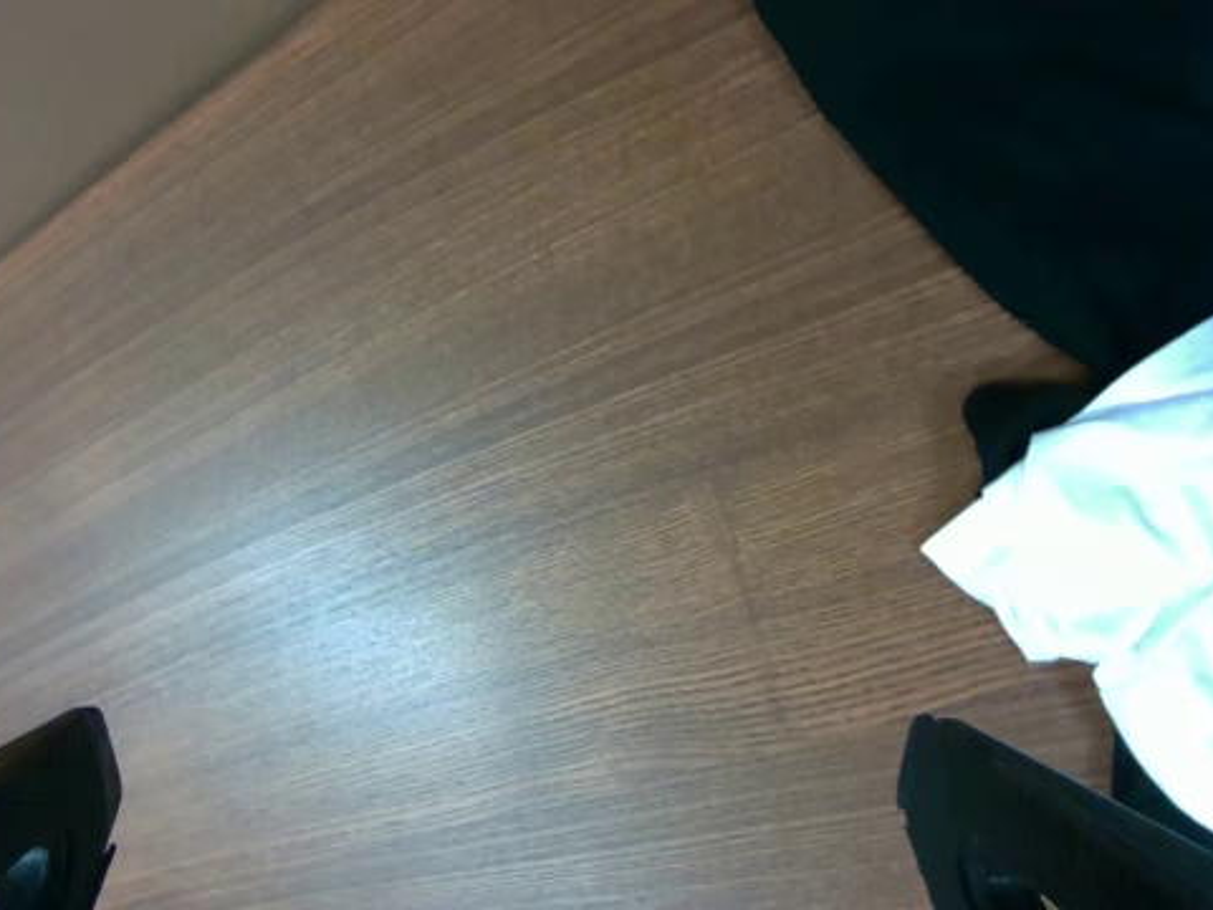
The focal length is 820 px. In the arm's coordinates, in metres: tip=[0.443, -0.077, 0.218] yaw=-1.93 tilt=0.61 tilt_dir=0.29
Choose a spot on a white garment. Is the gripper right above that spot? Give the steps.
White garment: pixel (1148, 544)
Going straight down, the gripper lands at: (767, 574)
Gap right in the image ≈ 0.111 m
Gap up in the image ≈ 0.015 m
Image right, in the arm's axes = (cos(yaw), sin(yaw)) = (cos(-1.93), sin(-1.93)) = (-0.352, -0.936)
Image up, in the arm's axes = (-sin(yaw), cos(yaw)) = (0.936, -0.352)
Move = gap right · image right + gap up · image up = 0.111 · (-0.352, -0.936) + 0.015 · (0.936, -0.352) = (-0.025, -0.109) m
New position = tip + move = (0.443, -0.077) + (-0.025, -0.109) = (0.418, -0.186) m
Length of the move = √((-0.025)² + (-0.109)²) = 0.112 m
Lined up (within 0.02 m)? 0.112 ≥ 0.02, so no
